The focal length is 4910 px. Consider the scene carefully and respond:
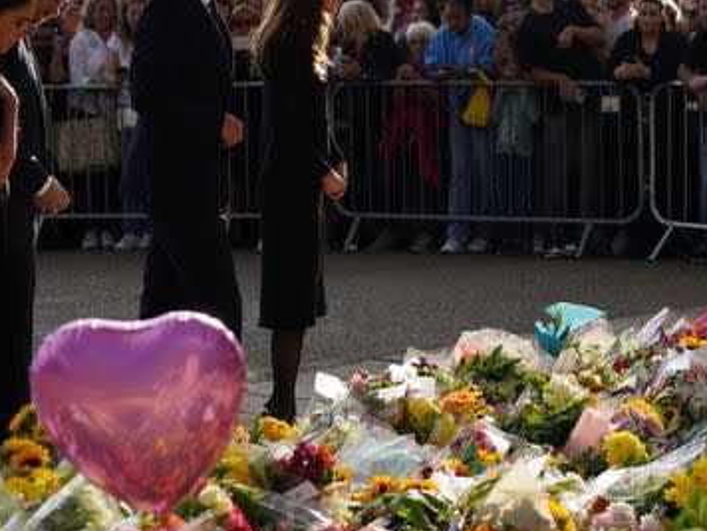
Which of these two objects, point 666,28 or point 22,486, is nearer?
point 22,486

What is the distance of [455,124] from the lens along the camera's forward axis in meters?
31.6

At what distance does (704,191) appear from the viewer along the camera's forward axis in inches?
1188

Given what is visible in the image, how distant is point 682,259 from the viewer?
30551 millimetres

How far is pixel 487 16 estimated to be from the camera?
34.5m

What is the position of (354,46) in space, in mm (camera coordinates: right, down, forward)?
(6, -1435, 32243)

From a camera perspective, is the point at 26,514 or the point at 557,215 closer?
the point at 26,514

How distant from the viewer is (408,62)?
32.1m

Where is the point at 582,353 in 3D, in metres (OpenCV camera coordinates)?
(0.78, 0.30, 16.79)

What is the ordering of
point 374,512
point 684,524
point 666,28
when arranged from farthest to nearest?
point 666,28, point 374,512, point 684,524

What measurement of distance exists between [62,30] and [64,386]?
24980mm

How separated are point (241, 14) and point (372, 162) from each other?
4.48 feet

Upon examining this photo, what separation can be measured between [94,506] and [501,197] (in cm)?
2200

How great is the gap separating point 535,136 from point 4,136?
1711cm

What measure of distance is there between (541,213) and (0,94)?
17358 mm

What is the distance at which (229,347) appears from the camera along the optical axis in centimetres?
848

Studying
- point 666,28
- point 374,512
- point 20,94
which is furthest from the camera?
point 666,28

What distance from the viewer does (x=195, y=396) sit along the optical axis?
331 inches

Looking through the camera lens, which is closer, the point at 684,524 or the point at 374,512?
the point at 684,524

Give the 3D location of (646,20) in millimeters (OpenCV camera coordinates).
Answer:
(1824, -1521, 30543)

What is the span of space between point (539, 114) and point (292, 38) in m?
13.6

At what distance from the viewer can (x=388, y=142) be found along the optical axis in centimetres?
3192

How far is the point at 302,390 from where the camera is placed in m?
19.9
